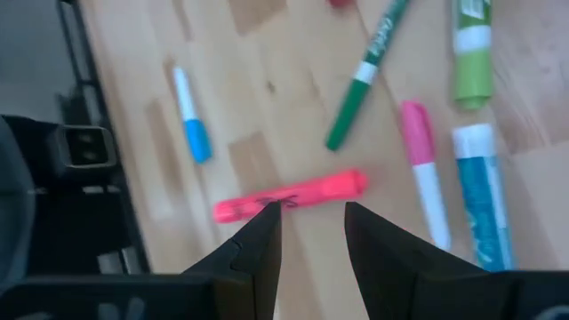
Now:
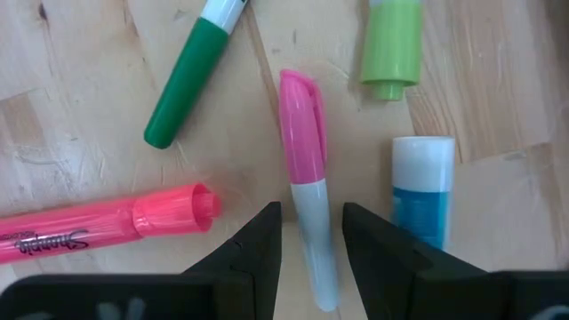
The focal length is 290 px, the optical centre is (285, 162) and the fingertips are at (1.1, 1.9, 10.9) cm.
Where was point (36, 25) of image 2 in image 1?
[267, 93]
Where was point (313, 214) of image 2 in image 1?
[426, 183]
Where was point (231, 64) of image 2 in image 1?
[371, 101]
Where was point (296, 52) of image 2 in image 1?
[411, 88]
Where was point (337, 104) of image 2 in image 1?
[440, 114]
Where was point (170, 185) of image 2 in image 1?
[340, 170]
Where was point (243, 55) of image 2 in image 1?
[378, 94]
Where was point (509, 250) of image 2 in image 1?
out of view
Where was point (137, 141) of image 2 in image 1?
[320, 148]
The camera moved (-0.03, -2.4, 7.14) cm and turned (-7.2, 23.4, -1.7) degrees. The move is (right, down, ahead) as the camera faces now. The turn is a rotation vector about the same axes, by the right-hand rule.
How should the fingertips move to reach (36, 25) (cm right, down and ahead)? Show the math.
Match in image 1: (267, 93)
Lens distortion: small
With the camera's turn undone = (267, 93) rotated by (7.2, -23.4, 1.7) degrees = (137, 39)
Parallax in x = 137 - 36 = 101 px
Pixels from centre = 137 - 285 = -148 px
Depth = (focal length * move right - pixels from centre * move ahead) / parallax = (290 * (-0.03) - (-148) * 7.14) / 101 = (-8.7 - (-1056.72)) / 101 = 1048.02 / 101 = 10.4 cm
Right of the camera = (x - centre x) * depth / focal length = (36 - 285) * 10.4 / 290 = -8.9 cm
Down from the camera = (y - centre y) * depth / focal length = (25 - 162) * 10.4 / 290 = -4.9 cm
From the fingertips = (right, down, depth) - fingertips = (-8.9, -4.9, 10.4) - (1.1, 1.9, 10.9) = (-10.0, -6.8, -0.5) cm
Between the fingers? no
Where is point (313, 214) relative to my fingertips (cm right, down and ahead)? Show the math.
Match in image 1: (426, 183)
Lens distortion: small
With the camera's turn undone = (426, 183) rotated by (7.2, -23.4, 1.7) degrees = (298, 148)
Parallax in y = 148 - 214 = -66 px
Pixels from centre = 148 - 162 = -14 px
Depth = (focal length * move down - pixels from centre * move ahead) / parallax = (290 * (-2.4) - (-14) * 7.14) / (-66) = (-696 - (-99.96)) / (-66) = -596.04 / (-66) = 9.0 cm
Right of the camera = (x - centre x) * depth / focal length = (313 - 285) * 9.0 / 290 = 0.9 cm
Down from the camera = (y - centre y) * depth / focal length = (214 - 162) * 9.0 / 290 = 1.6 cm
From the fingertips = (right, down, depth) - fingertips = (0.9, 1.6, 9.0) - (1.1, 1.9, 10.9) = (-0.2, -0.3, -1.9) cm
Between the fingers? yes
